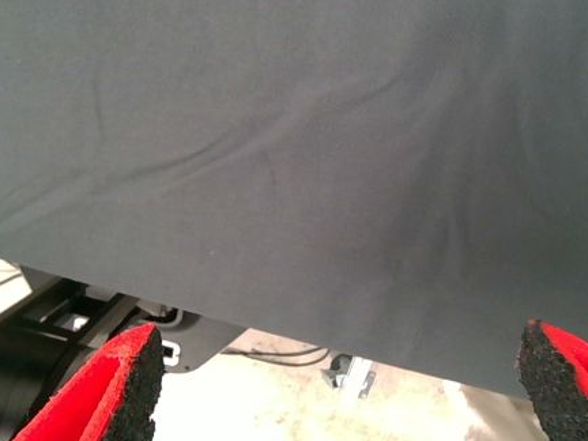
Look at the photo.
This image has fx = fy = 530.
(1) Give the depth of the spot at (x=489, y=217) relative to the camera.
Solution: 9.0 inches
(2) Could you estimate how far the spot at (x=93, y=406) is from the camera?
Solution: 2.9 inches
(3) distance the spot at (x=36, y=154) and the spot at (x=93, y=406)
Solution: 7.7 inches
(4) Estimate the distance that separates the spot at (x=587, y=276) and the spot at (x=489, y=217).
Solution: 2.2 inches
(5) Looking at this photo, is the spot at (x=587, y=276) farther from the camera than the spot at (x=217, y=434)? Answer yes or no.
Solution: no
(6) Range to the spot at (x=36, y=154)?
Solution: 9.4 inches
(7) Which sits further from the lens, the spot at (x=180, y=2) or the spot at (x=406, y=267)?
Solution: the spot at (x=406, y=267)
